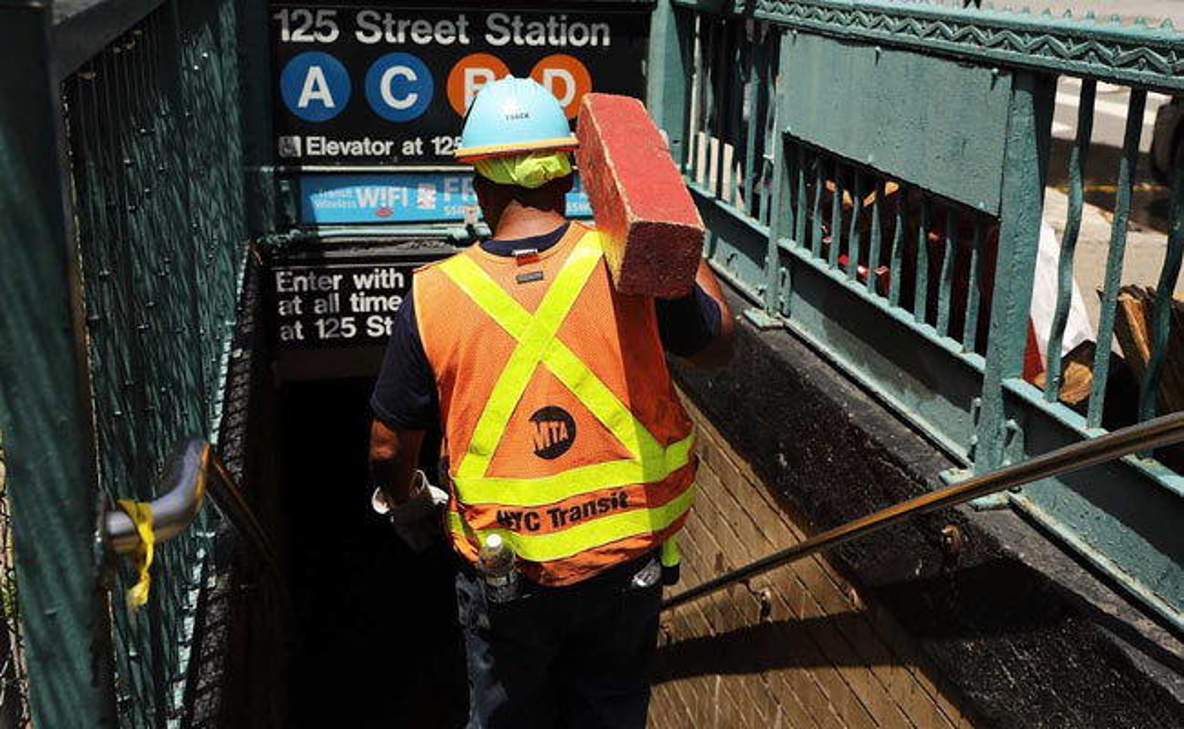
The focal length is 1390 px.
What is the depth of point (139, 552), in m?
1.848
